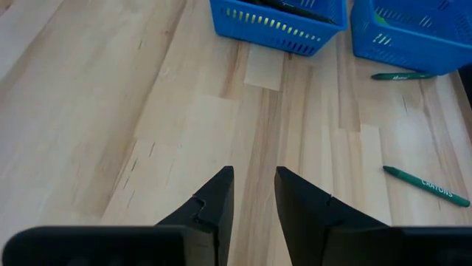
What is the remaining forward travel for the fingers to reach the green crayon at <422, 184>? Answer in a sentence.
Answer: The approach-axis offset between the TCP and the green crayon at <422, 184> is 11.3 cm.
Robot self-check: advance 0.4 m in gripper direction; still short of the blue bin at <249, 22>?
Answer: No
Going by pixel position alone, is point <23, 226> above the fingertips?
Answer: No.
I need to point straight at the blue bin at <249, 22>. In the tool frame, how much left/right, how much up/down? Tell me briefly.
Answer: Move 0.7 cm to the right and 7.9 cm up.
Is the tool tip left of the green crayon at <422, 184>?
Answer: Yes
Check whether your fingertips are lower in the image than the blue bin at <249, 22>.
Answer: Yes.
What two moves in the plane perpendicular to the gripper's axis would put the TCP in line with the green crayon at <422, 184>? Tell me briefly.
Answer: You'd move 18.1 cm to the right and 7.7 cm down.
